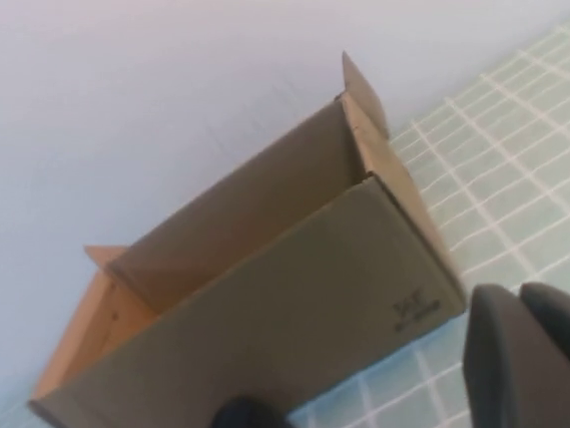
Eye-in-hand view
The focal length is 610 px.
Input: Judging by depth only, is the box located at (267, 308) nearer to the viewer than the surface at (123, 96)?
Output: yes
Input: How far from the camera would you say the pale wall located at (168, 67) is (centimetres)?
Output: 70.2
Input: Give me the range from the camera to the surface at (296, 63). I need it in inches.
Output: 28.1
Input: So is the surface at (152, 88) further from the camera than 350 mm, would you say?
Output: yes
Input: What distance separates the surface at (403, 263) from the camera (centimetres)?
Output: 40.4
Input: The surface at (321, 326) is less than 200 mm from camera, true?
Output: no
